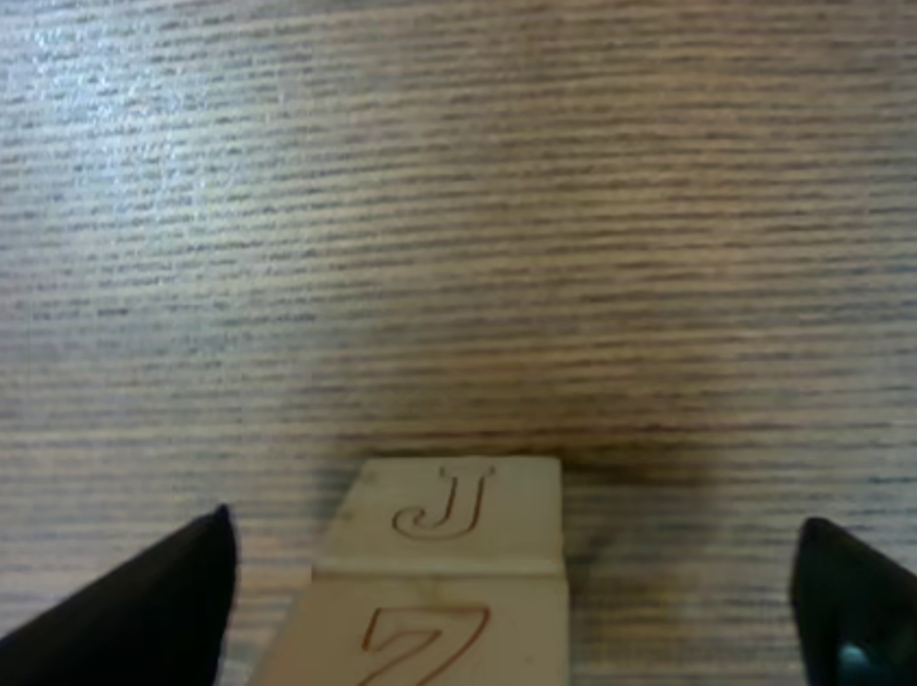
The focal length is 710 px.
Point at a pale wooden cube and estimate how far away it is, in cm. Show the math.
Position in the image: (441, 515)
Opposite edges: (336, 516), (560, 516)
Apparent size = 560 − 336 = 224 px
Physical size ≈ 3.0 cm
Depth = focal length × physical size / apparent size = 710 × 3.0 / 224 = 9.5 cm
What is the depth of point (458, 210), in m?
0.10
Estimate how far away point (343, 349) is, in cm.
10.9
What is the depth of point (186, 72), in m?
0.10
